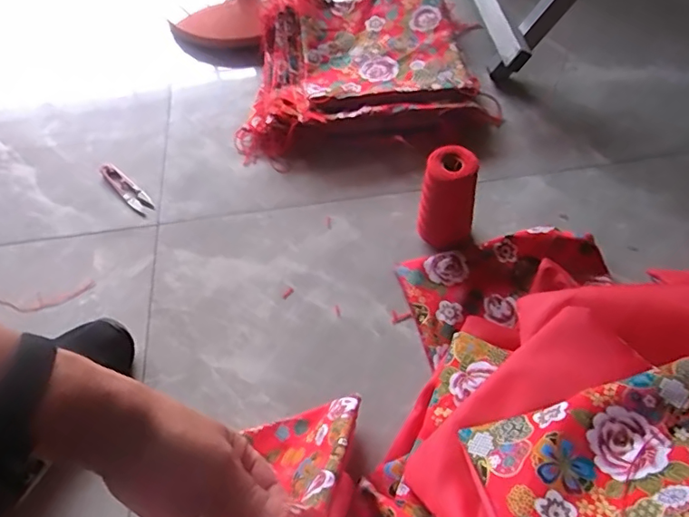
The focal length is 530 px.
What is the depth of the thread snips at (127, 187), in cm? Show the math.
Edges: (105, 163), (151, 209)
Real size ≈ 8.4 cm
Apparent size = √((151 - 105)² + (209 - 163)²) = 65 px
Depth = focal length · real size / apparent size = 530 · 8.4 / 65 = 68.5 cm
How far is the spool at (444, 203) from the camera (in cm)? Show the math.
Edges: (453, 144), (440, 250)
Real size ≈ 11.4 cm
Apparent size = √((453 - 440)² + (250 - 144)²) = 107 px
Depth = focal length · real size / apparent size = 530 · 11.4 / 107 = 56.5 cm
